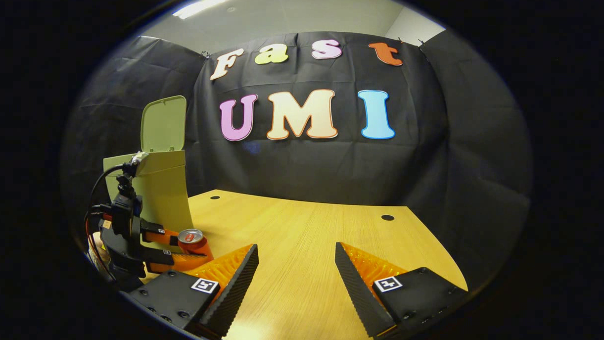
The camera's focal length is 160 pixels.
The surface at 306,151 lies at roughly 0.741 m from the camera.
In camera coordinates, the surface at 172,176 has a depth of 0.262 m.
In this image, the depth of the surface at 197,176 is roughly 0.918 m.
